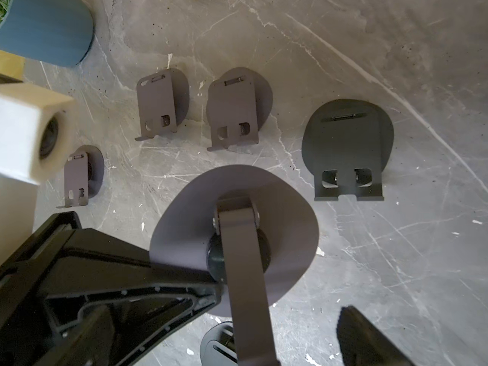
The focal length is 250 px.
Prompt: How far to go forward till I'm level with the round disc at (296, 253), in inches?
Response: About 1.3 in.

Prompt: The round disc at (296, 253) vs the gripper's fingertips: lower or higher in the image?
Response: Higher.

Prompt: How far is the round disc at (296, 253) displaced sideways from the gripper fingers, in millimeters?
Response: 37 mm right.

